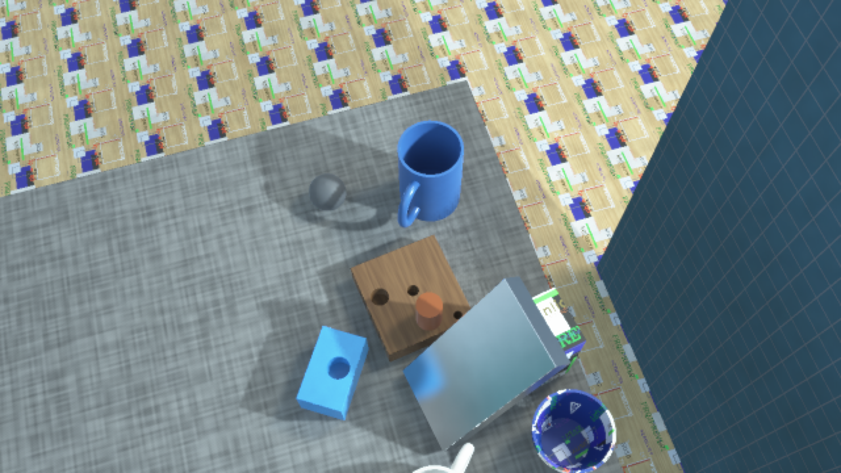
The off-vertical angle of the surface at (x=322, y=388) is 90°.
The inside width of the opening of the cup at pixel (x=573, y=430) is 7.4 centimetres.
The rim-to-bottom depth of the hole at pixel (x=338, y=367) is 2.0 centimetres.
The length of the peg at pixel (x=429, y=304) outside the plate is 4.0 centimetres.
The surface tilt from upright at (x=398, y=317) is 90°.
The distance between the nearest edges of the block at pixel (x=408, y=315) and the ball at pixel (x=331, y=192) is 7.8 centimetres.
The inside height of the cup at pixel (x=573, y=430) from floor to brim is 5.4 centimetres.
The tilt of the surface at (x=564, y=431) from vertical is 90°.
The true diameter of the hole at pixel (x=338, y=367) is 2.4 centimetres.
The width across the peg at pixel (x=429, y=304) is 2.7 centimetres.
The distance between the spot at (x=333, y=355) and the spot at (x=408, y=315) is 8.9 centimetres.
